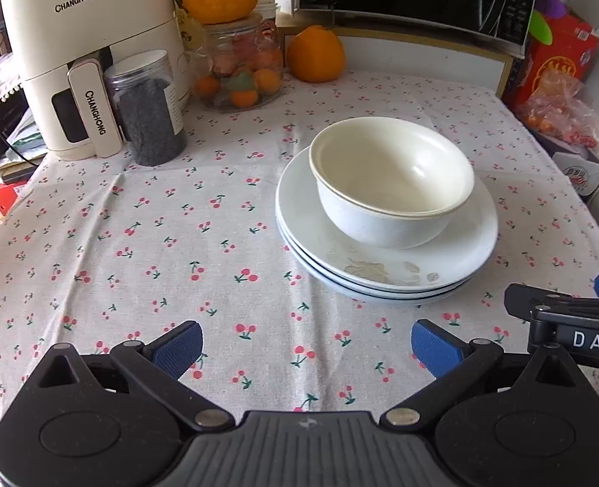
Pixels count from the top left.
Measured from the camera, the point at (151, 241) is 26.8 centimeters away.
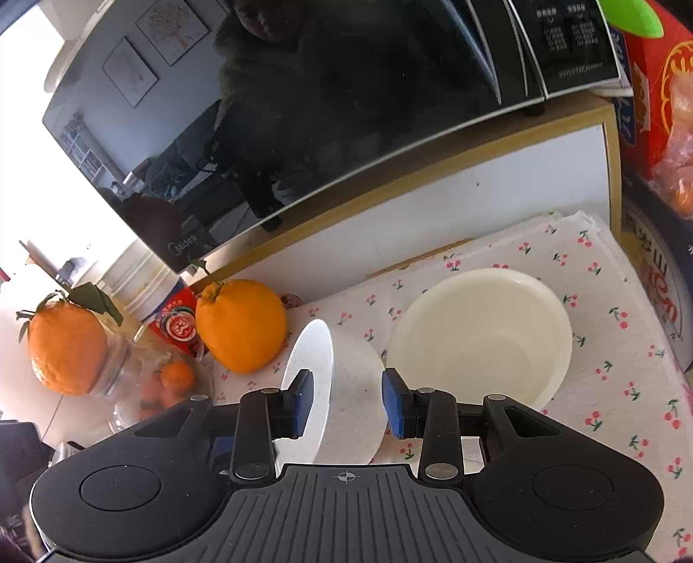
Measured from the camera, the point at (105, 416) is 27.8 centimeters away.
